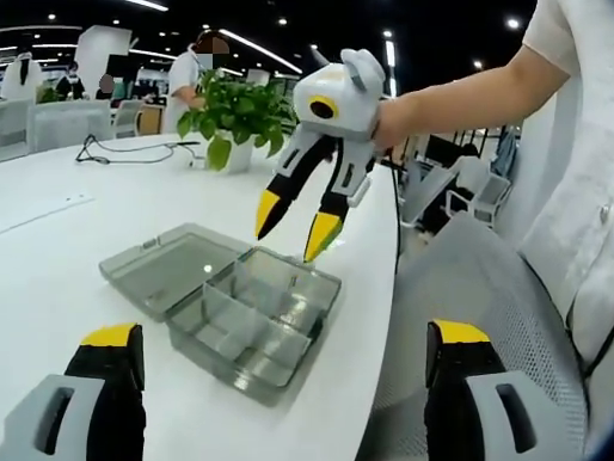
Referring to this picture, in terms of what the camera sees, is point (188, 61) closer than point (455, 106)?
No

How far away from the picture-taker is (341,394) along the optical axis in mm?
198

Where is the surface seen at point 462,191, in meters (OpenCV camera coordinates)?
(1.602, -0.366, 2.196)

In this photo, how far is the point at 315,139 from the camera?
0.248 m

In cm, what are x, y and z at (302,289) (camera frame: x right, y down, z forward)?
(-0.4, 7.2, 30.2)

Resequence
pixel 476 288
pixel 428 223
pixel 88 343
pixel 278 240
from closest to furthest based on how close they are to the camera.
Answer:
1. pixel 88 343
2. pixel 476 288
3. pixel 278 240
4. pixel 428 223

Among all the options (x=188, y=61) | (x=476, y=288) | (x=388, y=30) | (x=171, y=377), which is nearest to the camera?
(x=171, y=377)

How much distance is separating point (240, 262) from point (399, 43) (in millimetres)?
4952

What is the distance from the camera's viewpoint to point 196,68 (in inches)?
48.87

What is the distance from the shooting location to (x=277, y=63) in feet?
15.452

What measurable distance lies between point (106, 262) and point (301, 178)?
0.238 m

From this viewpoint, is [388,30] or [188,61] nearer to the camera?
[188,61]

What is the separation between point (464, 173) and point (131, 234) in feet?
8.827

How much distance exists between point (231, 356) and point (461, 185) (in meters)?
2.625

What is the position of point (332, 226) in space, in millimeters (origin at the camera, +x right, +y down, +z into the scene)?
(22, -4, 219)

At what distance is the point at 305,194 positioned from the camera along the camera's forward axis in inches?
27.47

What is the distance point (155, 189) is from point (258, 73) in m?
5.413

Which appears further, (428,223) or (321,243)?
(428,223)

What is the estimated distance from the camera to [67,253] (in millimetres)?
227

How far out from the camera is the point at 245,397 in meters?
0.174

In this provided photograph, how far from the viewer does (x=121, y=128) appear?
2.050 m

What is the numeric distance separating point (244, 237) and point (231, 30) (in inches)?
212.58

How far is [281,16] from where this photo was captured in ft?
10.660
